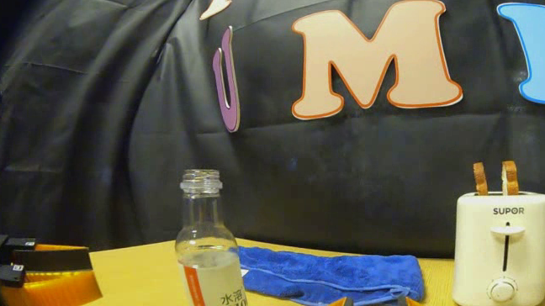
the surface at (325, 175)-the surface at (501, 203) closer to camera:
the surface at (501, 203)
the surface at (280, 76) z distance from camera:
69cm
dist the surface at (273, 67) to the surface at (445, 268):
69cm
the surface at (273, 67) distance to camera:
71cm
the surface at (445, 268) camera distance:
38cm
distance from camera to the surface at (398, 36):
51cm
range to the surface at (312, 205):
64cm
